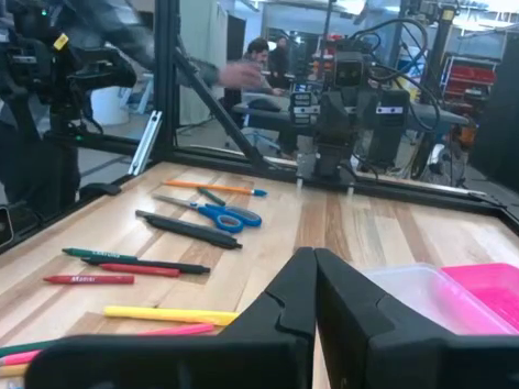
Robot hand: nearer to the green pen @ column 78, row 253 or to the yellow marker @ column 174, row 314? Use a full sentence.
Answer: Weighing the green pen @ column 78, row 253 against the yellow marker @ column 174, row 314, the one closer to the hand is the yellow marker.
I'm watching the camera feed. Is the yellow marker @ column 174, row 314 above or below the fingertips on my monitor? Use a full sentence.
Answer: In the frame, the yellow marker @ column 174, row 314 is below the fingertips.
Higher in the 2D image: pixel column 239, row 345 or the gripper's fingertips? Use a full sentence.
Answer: In the 2D image, the gripper's fingertips appear higher than pixel column 239, row 345.
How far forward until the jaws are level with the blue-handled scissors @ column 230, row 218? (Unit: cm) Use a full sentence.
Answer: Along the gripper's pointing direction, the blue-handled scissors @ column 230, row 218 lie ahead of the fingertips by 41 cm.
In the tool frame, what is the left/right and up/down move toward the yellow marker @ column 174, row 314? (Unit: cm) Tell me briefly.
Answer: It's 11 cm to the left and 16 cm down.
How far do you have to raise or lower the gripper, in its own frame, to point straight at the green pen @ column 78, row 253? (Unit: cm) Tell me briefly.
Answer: Move the gripper 15 cm down.
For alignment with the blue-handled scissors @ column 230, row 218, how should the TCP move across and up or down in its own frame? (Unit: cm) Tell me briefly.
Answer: Move 8 cm to the left and 16 cm down.
